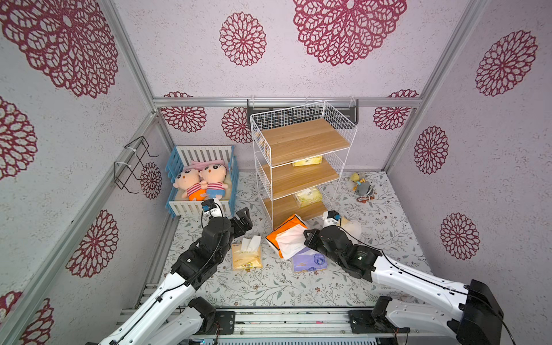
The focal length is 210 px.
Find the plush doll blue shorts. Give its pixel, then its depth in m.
(214, 176), 1.009 m
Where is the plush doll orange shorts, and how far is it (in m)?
(189, 180), 1.020 m
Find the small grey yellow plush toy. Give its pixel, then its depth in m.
(362, 188), 1.086 m
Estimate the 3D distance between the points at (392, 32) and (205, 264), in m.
0.99
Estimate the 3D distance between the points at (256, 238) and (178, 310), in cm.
41.2
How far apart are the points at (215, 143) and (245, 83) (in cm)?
36.0
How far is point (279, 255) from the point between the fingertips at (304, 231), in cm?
13.0
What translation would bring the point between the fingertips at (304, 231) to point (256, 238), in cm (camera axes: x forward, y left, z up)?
6.5, 18.4, -4.3
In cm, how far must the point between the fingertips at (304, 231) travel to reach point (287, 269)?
20.4
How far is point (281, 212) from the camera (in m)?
1.05
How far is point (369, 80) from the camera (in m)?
0.90
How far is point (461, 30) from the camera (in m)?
0.75
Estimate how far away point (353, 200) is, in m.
1.11
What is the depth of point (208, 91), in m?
0.93
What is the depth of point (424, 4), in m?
0.71
